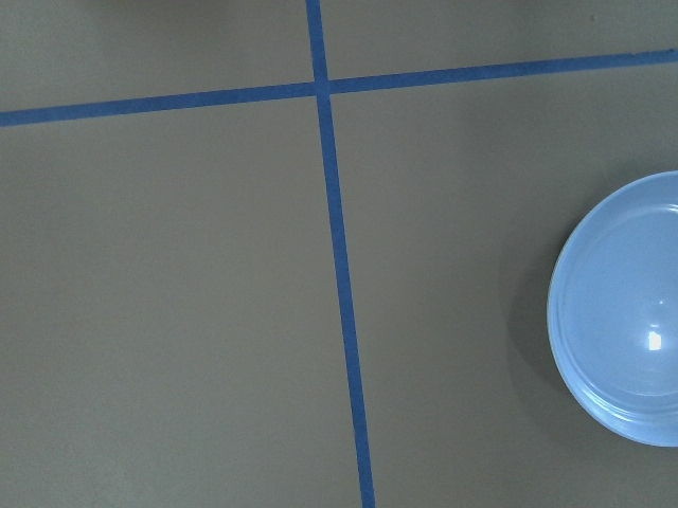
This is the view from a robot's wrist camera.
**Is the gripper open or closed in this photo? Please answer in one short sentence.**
No part of the gripper is visible, so its state cannot be determined.

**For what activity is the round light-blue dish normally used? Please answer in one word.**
Eating

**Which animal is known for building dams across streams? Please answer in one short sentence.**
The beaver is known for building dams across streams.

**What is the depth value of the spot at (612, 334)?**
~37.7 centimetres

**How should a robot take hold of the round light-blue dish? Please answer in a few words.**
Grasp it gently by the rim.

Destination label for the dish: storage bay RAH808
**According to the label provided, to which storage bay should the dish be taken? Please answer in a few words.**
Storage bay RAH808

